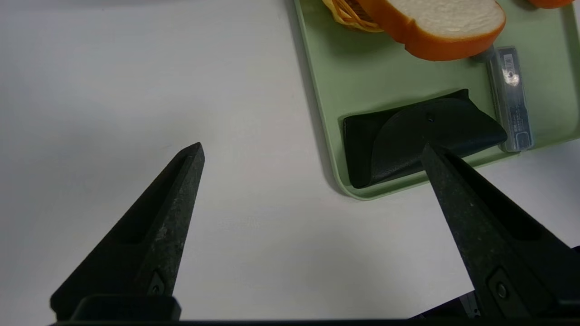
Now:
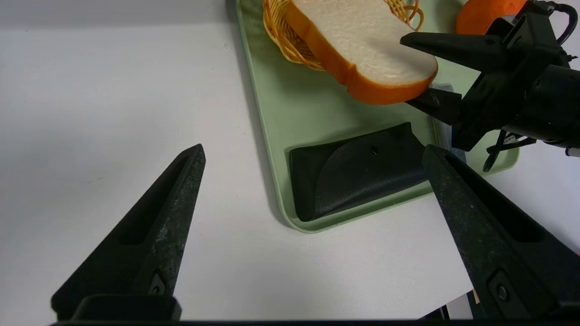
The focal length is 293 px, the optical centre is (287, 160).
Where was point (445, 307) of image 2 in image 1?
hidden
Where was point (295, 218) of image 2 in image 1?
[349, 186]
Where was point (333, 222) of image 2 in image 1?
[386, 191]
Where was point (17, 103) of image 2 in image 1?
[97, 78]
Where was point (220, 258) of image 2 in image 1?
[278, 222]
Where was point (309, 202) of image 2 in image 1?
[364, 169]
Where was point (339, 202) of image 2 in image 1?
[394, 169]
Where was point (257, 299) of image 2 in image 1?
[312, 263]
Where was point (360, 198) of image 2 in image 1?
[416, 165]
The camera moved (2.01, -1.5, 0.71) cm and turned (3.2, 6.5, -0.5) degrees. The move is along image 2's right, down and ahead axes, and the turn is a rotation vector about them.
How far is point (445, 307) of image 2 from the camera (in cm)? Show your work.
Match in image 1: hidden, so can't triangulate
Depth ≈ 36.1 cm
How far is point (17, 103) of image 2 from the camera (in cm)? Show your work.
Match in image 1: (97, 78)
Lens distortion: small
Without the rotation = (97, 78) rotated by (-3.2, -6.5, 0.5) degrees = (50, 87)
Parallax in x = 50 − 17 = 33 px
Pixels from centre = 50 − 287 = -237 px
Depth = (focal length × move right − pixels from centre × move ahead) ÷ parallax = (293 × 2.01 − (-237) × 0.71) ÷ 33 = (588.93 − (-168.27)) ÷ 33 = 757.2 ÷ 33 = 22.9 cm
